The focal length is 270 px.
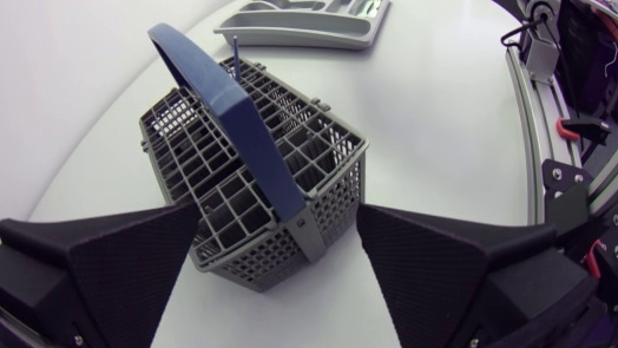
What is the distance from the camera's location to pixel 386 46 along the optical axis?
0.444 metres

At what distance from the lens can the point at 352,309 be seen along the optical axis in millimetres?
233

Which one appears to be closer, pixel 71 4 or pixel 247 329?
pixel 247 329

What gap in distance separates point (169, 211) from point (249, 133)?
0.170ft

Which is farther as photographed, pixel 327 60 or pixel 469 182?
pixel 327 60

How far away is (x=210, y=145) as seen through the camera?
0.217 meters

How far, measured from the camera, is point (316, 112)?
0.213 meters

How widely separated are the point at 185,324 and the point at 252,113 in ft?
0.864

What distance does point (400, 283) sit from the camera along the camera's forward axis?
2.71 inches

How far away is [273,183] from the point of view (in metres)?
0.143

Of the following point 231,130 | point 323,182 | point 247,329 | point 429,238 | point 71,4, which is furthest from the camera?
point 71,4

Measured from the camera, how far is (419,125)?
33.4 centimetres

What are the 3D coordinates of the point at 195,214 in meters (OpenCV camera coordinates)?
(-0.045, 0.017, 0.099)

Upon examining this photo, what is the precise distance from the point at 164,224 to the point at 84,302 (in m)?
0.039

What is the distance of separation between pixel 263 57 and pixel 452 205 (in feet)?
1.439

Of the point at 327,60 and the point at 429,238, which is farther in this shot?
the point at 327,60

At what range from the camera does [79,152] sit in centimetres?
46.9

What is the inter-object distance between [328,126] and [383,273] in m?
0.141

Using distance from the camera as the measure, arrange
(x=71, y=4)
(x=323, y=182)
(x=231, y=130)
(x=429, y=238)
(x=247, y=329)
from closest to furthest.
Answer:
(x=429, y=238)
(x=231, y=130)
(x=323, y=182)
(x=247, y=329)
(x=71, y=4)

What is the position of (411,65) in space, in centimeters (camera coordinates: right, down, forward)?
(17.8, -17.7, 40.3)

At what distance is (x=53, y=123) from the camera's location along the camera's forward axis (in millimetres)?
420

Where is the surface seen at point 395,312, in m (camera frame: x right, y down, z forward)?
(0.027, 0.042, 0.071)

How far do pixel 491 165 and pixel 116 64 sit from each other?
0.841 m
